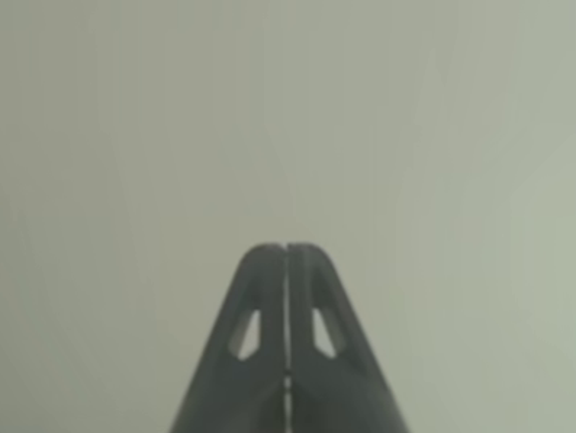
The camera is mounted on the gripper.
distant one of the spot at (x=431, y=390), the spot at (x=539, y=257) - The spot at (x=431, y=390)
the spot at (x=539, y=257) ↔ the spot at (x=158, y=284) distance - 41.8 cm
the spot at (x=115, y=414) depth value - 92.3 cm
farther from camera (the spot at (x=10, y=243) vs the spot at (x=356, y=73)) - The spot at (x=10, y=243)
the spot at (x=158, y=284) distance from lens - 80.0 cm
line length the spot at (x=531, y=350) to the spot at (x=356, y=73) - 41.9 cm
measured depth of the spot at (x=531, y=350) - 85.3 cm
